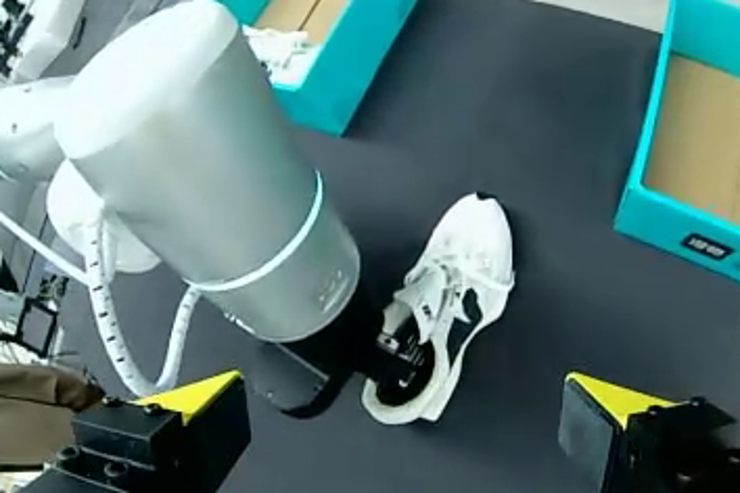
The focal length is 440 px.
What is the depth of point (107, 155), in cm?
13.5
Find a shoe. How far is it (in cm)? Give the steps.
Location: (450, 297)
Edge pixels: (380, 418), (502, 213)
Size in pixels = sqrt((502 - 380)^2 + (418 - 213)^2) = 239 px
Physical size ≈ 27.3 cm
Distance = focal length * physical size / size in pixels = 440 * 27.3 / 239 = 50.3 cm
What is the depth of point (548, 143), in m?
0.56
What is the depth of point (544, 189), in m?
0.55
